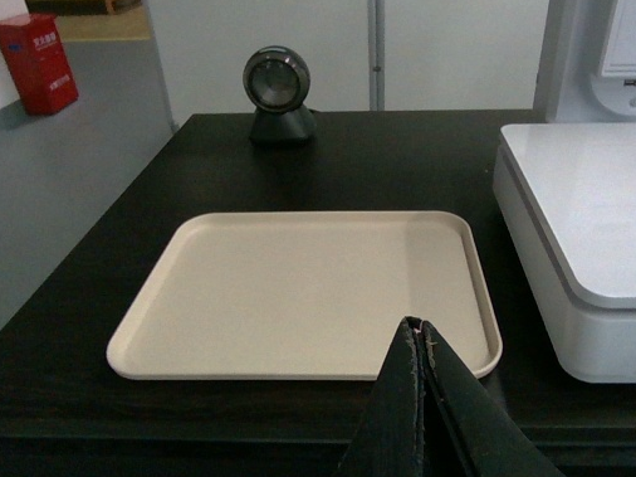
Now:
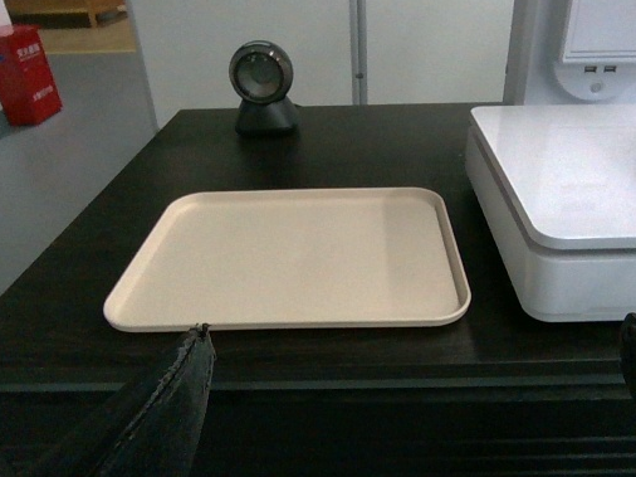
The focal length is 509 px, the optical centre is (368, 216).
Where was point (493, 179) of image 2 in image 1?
[527, 212]
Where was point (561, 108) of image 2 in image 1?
[597, 127]
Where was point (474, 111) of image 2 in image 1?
[504, 129]
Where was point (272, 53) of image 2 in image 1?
[288, 60]
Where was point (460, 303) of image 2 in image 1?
[491, 355]
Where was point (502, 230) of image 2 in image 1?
[536, 272]
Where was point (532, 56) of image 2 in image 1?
[567, 67]
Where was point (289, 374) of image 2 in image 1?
[304, 433]
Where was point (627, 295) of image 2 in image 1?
out of view
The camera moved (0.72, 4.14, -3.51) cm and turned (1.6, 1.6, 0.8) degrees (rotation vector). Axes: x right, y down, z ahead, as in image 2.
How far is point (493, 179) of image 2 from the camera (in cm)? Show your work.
Same point in image 1: (527, 212)
Lens distortion: small
With the camera's turn undone = (527, 212) rotated by (-1.6, -1.6, -0.8) degrees = (512, 224)
Disparity in y = 224 - 179 = 45 px
Pixels from centre = 224 - 216 = 8 px
Depth = (focal length × move down - pixels from centre × move ahead) / disparity = (509 × 4.14 - 8 × (-3.51)) / 45 = (2107.26 - (-28.08)) / 45 = 2135.34 / 45 = 47.5 cm
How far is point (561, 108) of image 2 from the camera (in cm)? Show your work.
Same point in image 1: (597, 127)
Lens distortion: small
With the camera's turn undone = (597, 127) rotated by (-1.6, -1.6, -0.8) degrees = (578, 140)
Disparity in y = 140 - 108 = 32 px
Pixels from centre = 140 - 216 = -76 px
Depth = (focal length × move down - pixels from centre × move ahead) / disparity = (509 × 4.14 - (-76) × (-3.51)) / 32 = (2107.26 - 266.76) / 32 = 1840.5 / 32 = 57.5 cm
